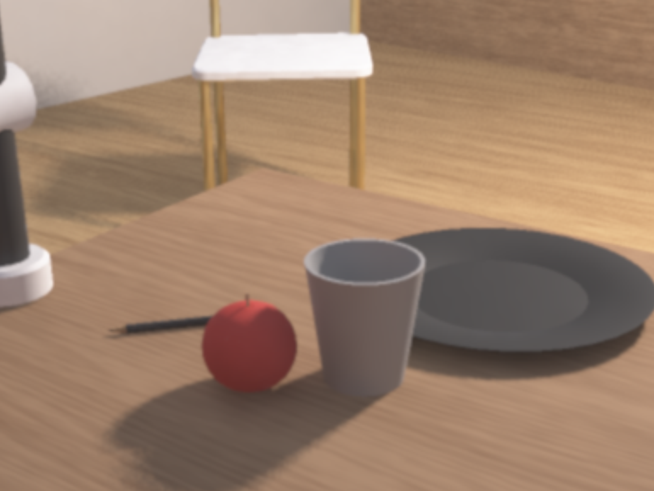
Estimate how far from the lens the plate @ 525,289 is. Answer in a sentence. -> It's 99.1 centimetres away.
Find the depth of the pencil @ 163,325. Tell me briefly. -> 92.5 centimetres or so.
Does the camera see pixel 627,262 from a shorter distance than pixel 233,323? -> No
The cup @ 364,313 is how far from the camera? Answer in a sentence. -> The cup @ 364,313 sits about 78.6 centimetres away.
